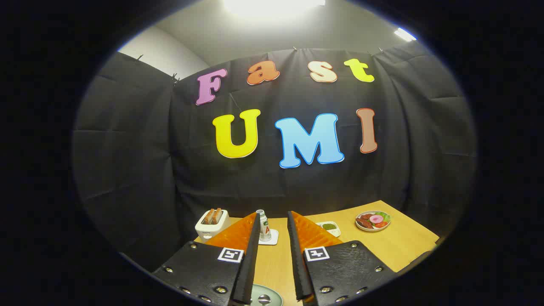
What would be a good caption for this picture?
A gripper hovers over a wooden tabletop in front of a dark curtain with bright lettering.
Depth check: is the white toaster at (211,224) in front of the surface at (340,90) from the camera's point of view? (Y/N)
Y
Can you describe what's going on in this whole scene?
A gripper with two jaws, each carrying a black-and-white square marker, reaches over a light wooden table with a few small items and a plate of colourful food-like things on it. Behind the table hangs a black curtain decorated with big colourful letters spelling "Fast UMI". The view is round, as if taken through a fisheye lens.
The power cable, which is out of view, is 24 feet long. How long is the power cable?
The power cable is 24 feet long.
